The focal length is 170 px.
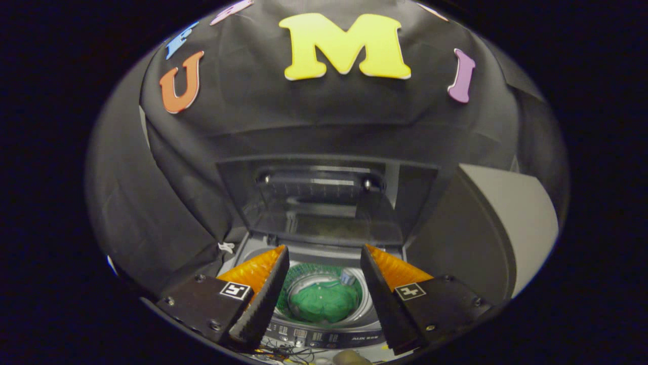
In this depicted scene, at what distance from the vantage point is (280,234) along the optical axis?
0.33 m

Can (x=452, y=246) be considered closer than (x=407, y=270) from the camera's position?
No

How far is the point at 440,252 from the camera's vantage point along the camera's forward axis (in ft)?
0.82

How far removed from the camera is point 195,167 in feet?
2.06

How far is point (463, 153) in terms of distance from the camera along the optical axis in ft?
1.68

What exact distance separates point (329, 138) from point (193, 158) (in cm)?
65.0

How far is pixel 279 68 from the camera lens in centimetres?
33.7

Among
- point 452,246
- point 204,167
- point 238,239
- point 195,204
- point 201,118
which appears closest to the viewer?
point 452,246

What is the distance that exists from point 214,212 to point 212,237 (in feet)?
0.74

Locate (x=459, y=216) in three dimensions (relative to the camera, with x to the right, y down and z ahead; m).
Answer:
(0.218, 0.051, 0.209)

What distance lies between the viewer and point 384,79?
0.35 meters

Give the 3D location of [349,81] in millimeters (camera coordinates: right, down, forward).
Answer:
(58, -342, 366)

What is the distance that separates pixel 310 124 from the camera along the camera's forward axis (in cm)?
47.9

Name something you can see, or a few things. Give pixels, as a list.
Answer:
- green garment (321, 303)
- small top-loading washing machine (324, 338)

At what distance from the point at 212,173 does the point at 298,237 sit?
63.0 cm

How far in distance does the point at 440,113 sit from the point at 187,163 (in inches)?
43.81

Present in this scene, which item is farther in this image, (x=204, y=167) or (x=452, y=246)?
(x=204, y=167)

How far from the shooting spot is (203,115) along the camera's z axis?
43.5cm
